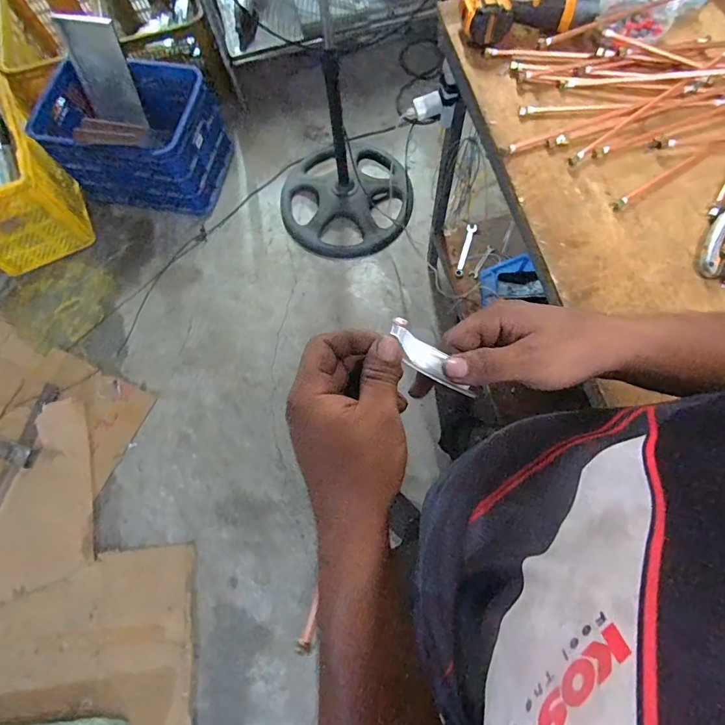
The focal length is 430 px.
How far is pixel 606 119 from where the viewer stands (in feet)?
2.189

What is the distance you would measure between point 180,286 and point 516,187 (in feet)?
4.182

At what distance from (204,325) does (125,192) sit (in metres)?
0.576

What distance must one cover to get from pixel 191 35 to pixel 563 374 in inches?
73.00

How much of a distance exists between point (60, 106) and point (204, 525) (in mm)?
1461

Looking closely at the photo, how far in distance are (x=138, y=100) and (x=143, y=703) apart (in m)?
1.895

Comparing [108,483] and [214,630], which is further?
[108,483]

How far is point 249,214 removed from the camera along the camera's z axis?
1620 mm

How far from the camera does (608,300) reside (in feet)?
1.907

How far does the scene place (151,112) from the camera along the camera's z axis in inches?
61.59

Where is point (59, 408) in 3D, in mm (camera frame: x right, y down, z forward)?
(-984, 149, 1405)

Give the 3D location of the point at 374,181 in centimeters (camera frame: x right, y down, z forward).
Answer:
(4.3, -64.1, 153.3)

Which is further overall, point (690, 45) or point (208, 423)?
point (208, 423)

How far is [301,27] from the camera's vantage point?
1598 mm

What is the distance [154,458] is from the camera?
1.411m

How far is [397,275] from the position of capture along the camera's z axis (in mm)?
1514

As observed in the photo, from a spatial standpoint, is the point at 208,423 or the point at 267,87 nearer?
the point at 208,423

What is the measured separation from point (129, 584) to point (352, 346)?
135.6 centimetres

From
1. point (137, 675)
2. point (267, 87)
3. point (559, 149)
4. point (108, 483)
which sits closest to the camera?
point (559, 149)

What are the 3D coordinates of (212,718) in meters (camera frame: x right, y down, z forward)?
(-0.405, 0.961, 1.167)

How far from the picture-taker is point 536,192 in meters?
0.635

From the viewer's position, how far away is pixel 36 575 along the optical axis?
1338 mm

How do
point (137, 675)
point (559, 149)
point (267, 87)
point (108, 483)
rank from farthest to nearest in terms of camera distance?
point (267, 87)
point (108, 483)
point (137, 675)
point (559, 149)
